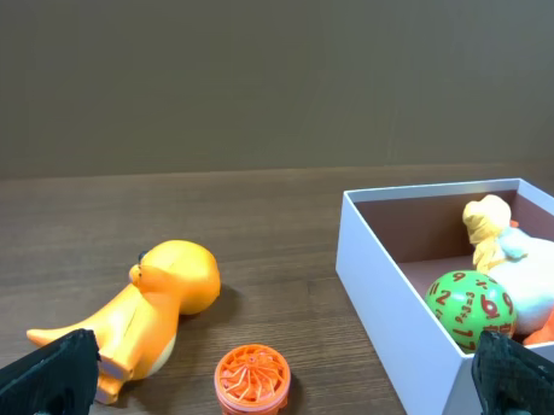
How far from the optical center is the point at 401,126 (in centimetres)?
63.0

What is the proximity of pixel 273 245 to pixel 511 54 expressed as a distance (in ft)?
1.58

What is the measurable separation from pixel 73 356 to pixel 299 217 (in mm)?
423

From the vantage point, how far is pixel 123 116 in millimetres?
575

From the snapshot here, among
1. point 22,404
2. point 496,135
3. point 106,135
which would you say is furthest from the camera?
point 496,135

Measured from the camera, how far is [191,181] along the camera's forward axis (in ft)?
1.95

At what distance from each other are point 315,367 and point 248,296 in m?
0.10

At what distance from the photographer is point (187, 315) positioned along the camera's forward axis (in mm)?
348

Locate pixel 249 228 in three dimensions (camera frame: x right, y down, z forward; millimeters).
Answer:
(-33, 26, 477)

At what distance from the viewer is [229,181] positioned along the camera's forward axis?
595 millimetres

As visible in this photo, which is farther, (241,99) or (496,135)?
(496,135)

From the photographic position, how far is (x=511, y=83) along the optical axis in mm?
615

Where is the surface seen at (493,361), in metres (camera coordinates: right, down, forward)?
(0.048, 0.034, 0.085)

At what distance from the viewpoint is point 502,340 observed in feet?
0.27

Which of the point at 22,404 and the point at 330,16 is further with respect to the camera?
the point at 330,16

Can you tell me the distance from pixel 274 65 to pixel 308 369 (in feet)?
1.38

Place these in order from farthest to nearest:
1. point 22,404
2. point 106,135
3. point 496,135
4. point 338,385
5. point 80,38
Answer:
point 496,135 > point 106,135 > point 80,38 > point 338,385 > point 22,404

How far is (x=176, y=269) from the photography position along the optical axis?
31.5 centimetres

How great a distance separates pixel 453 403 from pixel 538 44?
1.986ft

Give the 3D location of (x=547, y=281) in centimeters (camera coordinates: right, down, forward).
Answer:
(20.8, 5.7, 29.2)

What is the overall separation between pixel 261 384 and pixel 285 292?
12.2 cm

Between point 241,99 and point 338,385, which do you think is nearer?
point 338,385

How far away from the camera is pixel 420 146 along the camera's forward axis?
2.136 feet
